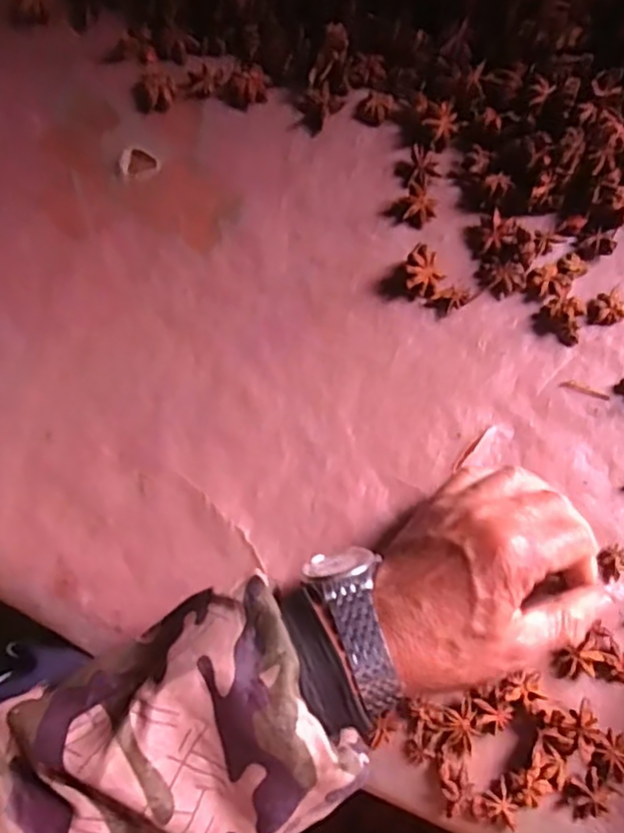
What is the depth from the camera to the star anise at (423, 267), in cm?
42.3
